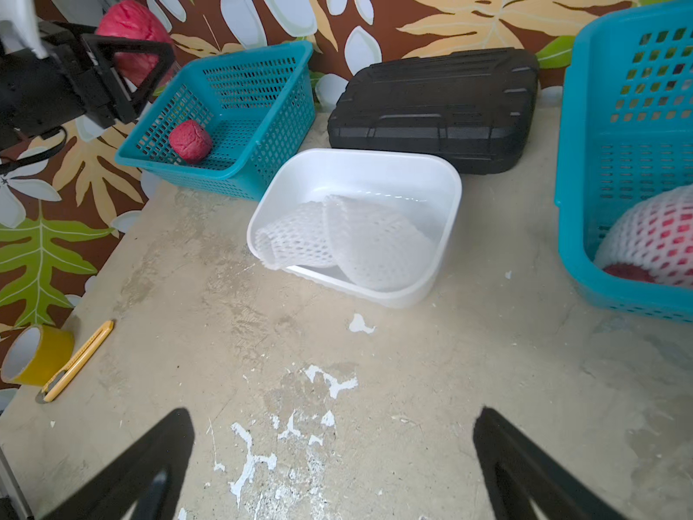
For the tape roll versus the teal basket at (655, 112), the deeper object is the tape roll.
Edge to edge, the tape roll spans 99 millimetres.
